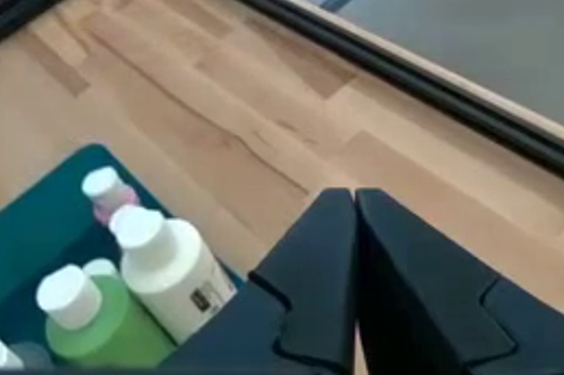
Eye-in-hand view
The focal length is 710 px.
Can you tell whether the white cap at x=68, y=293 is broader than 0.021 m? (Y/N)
Y
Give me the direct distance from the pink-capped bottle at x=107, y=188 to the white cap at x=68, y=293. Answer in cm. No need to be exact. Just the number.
15
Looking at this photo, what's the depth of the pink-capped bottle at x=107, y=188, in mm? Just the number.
511
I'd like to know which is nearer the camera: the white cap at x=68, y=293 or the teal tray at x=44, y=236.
white cap
